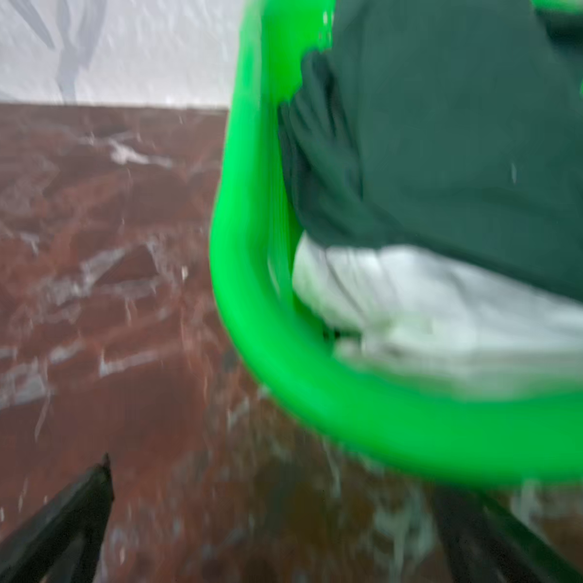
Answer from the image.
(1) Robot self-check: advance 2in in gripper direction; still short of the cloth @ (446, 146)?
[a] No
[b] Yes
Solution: [b]
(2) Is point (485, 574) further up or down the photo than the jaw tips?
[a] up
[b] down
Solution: [b]
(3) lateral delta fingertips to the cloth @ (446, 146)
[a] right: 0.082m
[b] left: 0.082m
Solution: [a]
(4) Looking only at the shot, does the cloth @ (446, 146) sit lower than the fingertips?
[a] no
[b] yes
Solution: [a]
